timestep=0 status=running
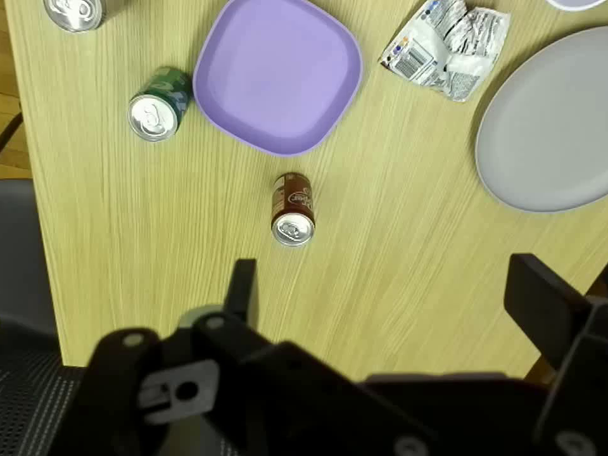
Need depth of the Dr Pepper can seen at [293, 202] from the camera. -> 593mm.
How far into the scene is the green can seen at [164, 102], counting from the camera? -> 493mm.
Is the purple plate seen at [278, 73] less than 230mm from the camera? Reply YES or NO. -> NO.
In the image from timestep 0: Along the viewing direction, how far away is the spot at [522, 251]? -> 742mm.
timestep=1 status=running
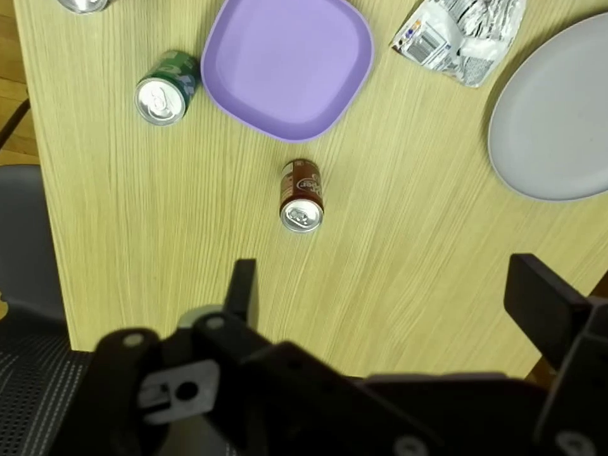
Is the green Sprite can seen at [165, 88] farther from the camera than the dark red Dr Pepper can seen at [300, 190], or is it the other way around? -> The dark red Dr Pepper can.
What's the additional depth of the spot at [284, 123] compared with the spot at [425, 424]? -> 533mm.
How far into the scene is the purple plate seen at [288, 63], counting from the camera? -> 568mm.
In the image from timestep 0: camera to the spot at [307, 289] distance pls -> 787mm.
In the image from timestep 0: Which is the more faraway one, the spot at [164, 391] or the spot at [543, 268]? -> The spot at [543, 268].
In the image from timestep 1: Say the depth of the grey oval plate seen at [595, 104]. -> 594mm.
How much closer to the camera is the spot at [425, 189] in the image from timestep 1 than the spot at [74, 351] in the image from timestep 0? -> 190mm.
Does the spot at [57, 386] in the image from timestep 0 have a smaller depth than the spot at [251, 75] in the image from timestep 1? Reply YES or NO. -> NO.
